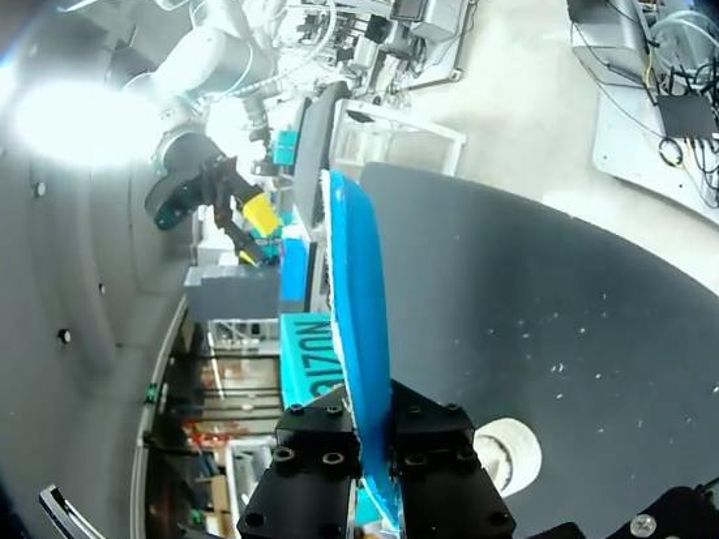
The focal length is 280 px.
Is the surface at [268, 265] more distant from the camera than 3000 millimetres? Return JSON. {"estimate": false}
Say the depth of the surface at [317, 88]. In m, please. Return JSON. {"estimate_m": 3.993}
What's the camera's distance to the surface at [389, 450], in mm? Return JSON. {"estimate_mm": 79}
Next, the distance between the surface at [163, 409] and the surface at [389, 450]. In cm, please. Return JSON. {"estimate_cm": 378.2}
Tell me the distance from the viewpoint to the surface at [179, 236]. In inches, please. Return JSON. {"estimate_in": 189.2}
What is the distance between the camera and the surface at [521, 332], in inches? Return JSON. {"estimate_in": 8.3}
